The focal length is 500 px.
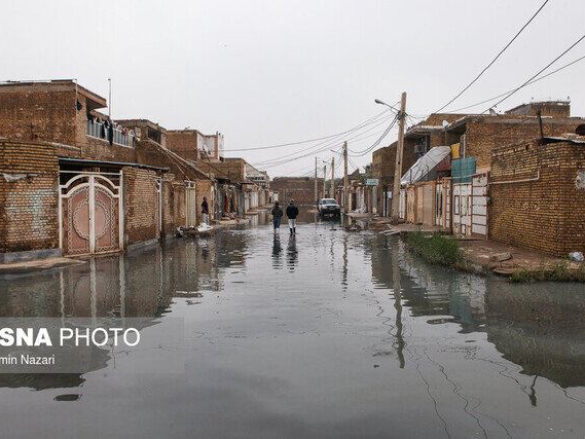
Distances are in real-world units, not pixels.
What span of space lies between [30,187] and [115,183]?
3.64 metres

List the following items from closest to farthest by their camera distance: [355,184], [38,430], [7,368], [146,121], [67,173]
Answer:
[38,430] < [7,368] < [67,173] < [146,121] < [355,184]

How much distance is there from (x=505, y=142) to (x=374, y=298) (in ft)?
80.1

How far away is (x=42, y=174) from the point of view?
13.2 m

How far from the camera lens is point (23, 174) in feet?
41.8

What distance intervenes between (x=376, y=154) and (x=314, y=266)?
3828 cm

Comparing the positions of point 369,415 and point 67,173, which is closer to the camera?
point 369,415

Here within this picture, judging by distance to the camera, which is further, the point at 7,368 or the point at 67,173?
the point at 67,173

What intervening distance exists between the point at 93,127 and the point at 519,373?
82.4 feet

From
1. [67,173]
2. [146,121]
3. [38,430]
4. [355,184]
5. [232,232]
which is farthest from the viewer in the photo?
[355,184]

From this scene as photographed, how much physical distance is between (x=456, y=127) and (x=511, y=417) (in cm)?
3118

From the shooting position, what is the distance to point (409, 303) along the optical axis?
8.52 meters

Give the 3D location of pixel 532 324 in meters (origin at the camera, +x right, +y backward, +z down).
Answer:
(3.34, -7.07, 1.46)

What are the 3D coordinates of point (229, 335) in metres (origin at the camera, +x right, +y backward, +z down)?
(-0.82, -6.55, 1.52)

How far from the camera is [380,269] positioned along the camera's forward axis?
41.3ft

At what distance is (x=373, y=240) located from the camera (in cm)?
2122

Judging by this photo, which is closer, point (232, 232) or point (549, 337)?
point (549, 337)

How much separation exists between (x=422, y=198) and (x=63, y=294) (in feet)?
76.3

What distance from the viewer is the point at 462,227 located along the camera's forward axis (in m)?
21.1

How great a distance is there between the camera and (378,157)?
48.2 m

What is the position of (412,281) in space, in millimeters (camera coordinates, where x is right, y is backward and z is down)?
(2570, -10796, 1319)

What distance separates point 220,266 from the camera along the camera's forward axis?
516 inches

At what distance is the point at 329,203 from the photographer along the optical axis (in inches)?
1767
